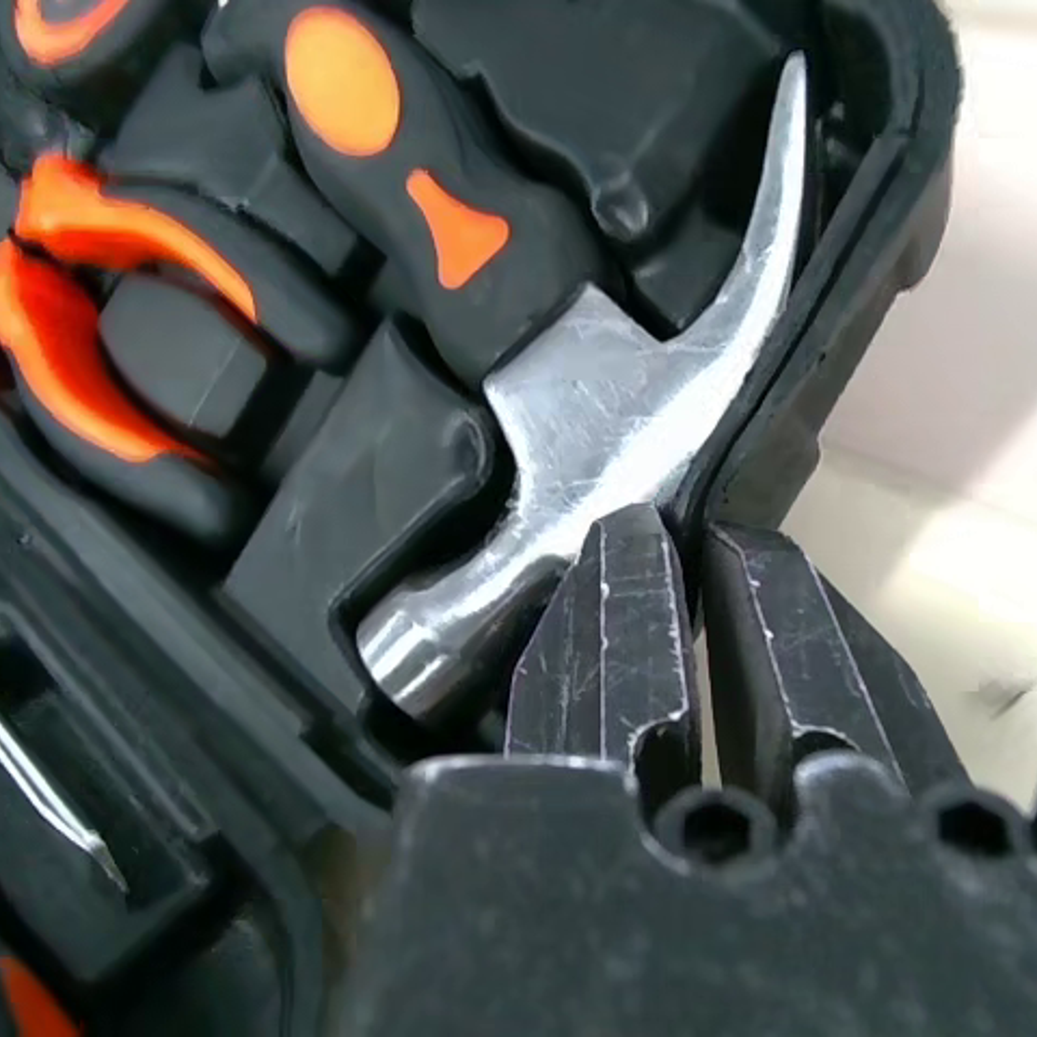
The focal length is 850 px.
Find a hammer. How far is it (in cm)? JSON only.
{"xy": [605, 411], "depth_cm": 12.1}
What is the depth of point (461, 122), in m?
0.132
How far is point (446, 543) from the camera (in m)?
0.132
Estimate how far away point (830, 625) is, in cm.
7.6
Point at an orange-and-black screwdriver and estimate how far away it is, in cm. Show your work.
Pixel: (491, 247)
Edges: (335, 206), (466, 100)
Span in the image = √((466 - 335)² + (206 - 100)²) = 169 px
Actual span ≈ 2.8 cm
Depth = focal length × actual span / span in the image = 850 × 2.8 / 169 = 14.1 cm
